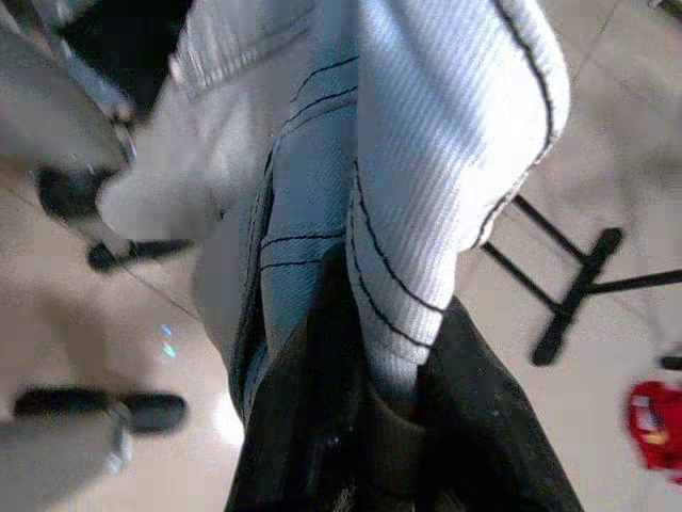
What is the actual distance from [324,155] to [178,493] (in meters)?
0.757

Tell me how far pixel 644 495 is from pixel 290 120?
1075mm

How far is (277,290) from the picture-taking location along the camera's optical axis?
0.319ft

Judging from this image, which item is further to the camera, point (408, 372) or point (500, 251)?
point (500, 251)

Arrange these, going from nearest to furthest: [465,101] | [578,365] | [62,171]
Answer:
[465,101], [62,171], [578,365]

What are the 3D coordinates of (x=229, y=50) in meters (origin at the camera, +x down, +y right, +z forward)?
(-0.073, -0.042, 0.157)

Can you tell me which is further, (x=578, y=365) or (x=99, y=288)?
(x=578, y=365)

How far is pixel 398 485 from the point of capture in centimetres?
6.1

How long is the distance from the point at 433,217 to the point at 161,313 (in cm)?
75.6

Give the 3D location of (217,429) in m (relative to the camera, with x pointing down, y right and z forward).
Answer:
(0.298, -0.209, 0.711)

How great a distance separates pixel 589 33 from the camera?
1.051m

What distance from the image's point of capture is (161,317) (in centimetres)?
72.8

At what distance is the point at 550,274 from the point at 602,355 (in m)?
0.196

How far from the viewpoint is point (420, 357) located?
59 millimetres

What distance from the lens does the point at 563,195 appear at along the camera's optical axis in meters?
0.929

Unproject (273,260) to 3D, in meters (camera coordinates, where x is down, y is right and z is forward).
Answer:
(0.002, -0.016, 0.099)

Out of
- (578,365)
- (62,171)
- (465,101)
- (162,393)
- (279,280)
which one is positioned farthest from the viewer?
(578,365)

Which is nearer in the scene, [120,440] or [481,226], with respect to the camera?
[481,226]

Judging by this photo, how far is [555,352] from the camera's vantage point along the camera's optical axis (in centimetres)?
82.6

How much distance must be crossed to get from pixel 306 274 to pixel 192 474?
731 millimetres

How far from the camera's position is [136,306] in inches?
28.42

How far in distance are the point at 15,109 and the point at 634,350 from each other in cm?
107.7

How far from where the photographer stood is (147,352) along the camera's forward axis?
2.332ft
